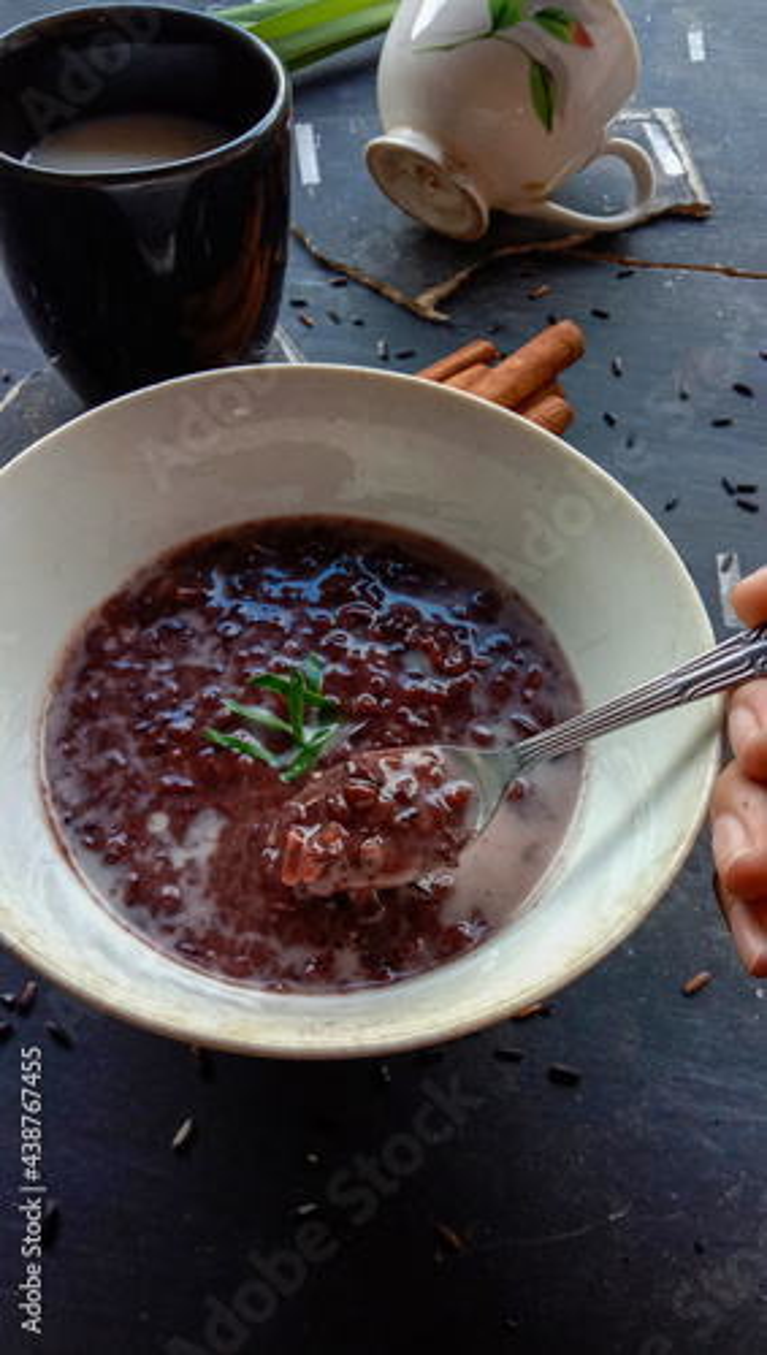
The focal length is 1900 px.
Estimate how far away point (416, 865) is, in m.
0.442
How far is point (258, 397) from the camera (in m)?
0.498
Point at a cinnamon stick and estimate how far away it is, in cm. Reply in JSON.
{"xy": [532, 367], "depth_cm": 57.6}
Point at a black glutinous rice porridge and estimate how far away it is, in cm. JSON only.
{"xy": [229, 800], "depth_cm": 46.0}
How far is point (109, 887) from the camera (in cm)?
44.8
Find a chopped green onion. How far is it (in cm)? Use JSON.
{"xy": [291, 727], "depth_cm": 46.5}
